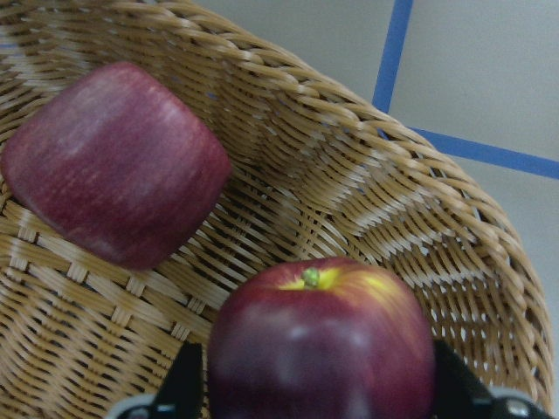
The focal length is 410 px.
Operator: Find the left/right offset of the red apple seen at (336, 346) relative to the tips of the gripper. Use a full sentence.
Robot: The lateral move that lines the hand up with the red apple seen at (336, 346) is 0.5 cm to the right.
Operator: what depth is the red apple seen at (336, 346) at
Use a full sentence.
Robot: From where the picture was taken, the red apple seen at (336, 346) is about 12.1 cm away.
